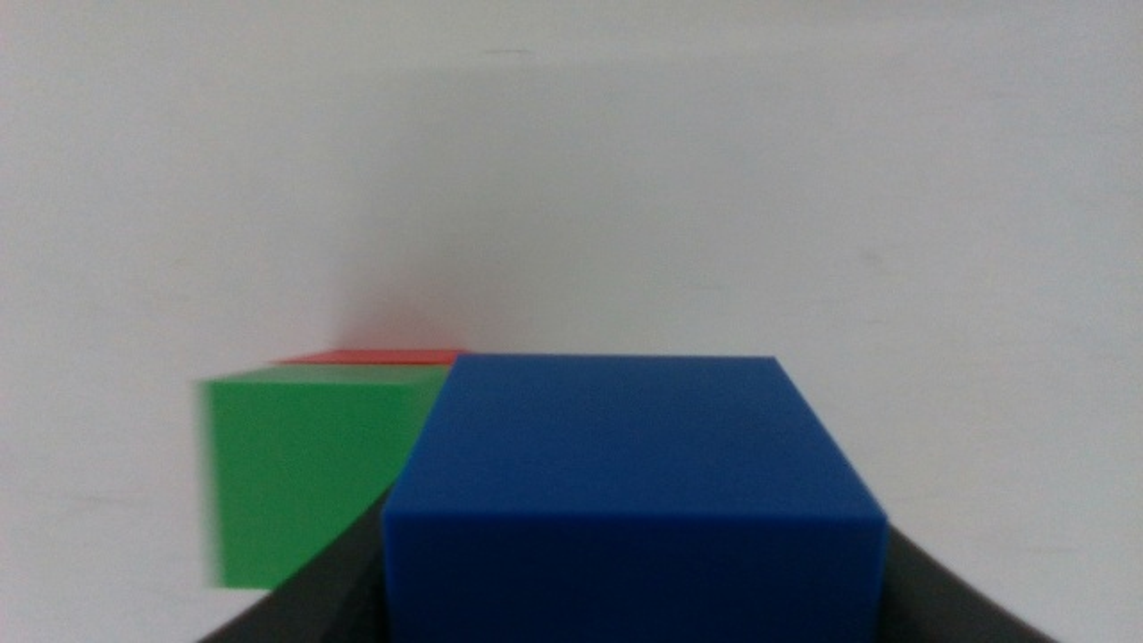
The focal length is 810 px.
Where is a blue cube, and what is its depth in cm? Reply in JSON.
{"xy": [633, 502], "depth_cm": 9.4}
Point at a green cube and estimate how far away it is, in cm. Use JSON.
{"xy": [311, 427], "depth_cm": 18.3}
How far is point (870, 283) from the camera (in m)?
0.280
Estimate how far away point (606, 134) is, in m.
0.282
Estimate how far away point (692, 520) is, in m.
0.092
